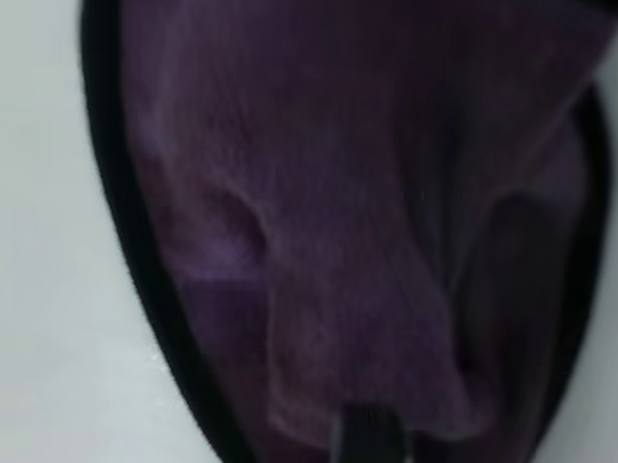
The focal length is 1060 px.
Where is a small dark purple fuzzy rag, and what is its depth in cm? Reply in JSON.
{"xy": [351, 82], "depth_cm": 21.1}
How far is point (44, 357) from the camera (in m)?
0.260
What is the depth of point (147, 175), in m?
0.236
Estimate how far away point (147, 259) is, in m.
0.246
